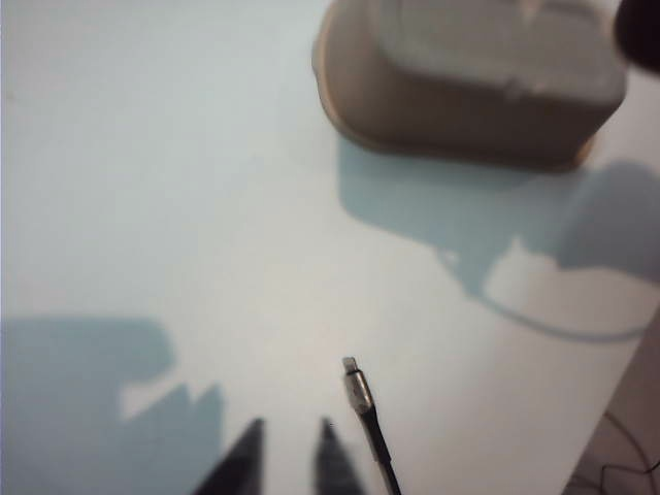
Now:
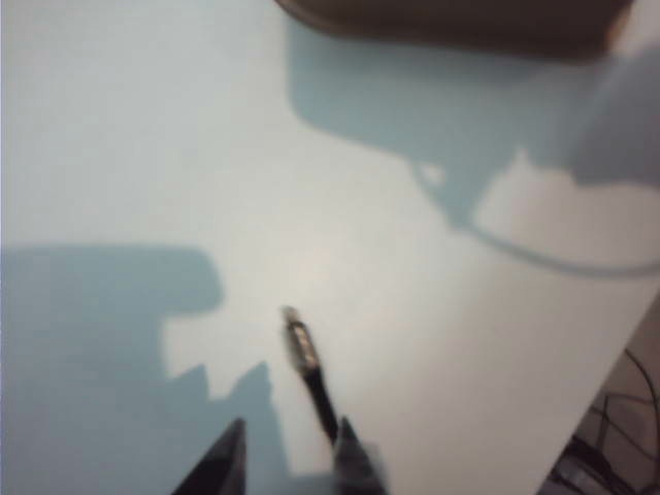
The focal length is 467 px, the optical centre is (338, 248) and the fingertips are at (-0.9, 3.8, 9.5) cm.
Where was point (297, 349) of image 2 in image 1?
[357, 391]
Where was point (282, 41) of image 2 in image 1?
[335, 154]
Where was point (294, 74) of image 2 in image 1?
[343, 179]
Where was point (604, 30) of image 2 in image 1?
[575, 152]
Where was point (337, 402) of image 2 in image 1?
[387, 437]
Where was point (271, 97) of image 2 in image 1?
[327, 195]
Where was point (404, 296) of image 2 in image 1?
[434, 353]
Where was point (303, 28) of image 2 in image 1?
[351, 144]
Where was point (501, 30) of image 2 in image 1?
[499, 151]
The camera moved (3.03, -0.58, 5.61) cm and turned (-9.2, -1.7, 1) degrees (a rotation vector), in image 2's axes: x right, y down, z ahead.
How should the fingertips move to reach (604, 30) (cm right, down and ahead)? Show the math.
Same point in image 1: (575, 152)
Lens distortion: small
Corrected for the turn = (575, 152) rotated by (9.2, 1.7, -1) degrees = (602, 64)
Disparity in y = 64 - 30 = 34 px
Pixels from centre = 64 - 248 = -184 px
Depth = (focal length × move down - pixels from centre × move ahead) / disparity = (467 × (-0.58) - (-184) × 5.61) / 34 = (-270.86 - (-1032.24)) / 34 = 761.38 / 34 = 22.4 cm
Right of the camera = (x - centre x) × depth / focal length = (604 - 338) × 22.4 / 467 = 12.8 cm
Down from the camera = (y - centre y) × depth / focal length = (30 - 248) × 22.4 / 467 = -10.5 cm
Offset = (right, down, depth) - fingertips = (12.8, -10.5, 22.4) - (-0.9, 3.8, 9.5) = (13.7, -14.3, 12.9) cm
Between the fingers? no
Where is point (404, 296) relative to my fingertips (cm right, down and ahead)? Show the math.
Same point in image 1: (434, 353)
Lens distortion: small
Corrected for the turn = (434, 353) rotated by (9.2, 1.7, -1) degrees = (447, 275)
Disparity in x = 447 - 404 = 43 px
Pixels from centre = 447 - 338 = 109 px
Depth = (focal length × move right - pixels from centre × move ahead) / disparity = (467 × 3.03 - 109 × 5.61) / 43 = (1415.01 - 611.49) / 43 = 803.52 / 43 = 18.7 cm
Right of the camera = (x - centre x) × depth / focal length = (404 - 338) × 18.7 / 467 = 2.6 cm
Down from the camera = (y - centre y) × depth / focal length = (296 - 248) × 18.7 / 467 = 1.9 cm
Offset = (right, down, depth) - fingertips = (2.6, 1.9, 18.7) - (-0.9, 3.8, 9.5) = (3.5, -1.9, 9.2) cm
Between the fingers? no
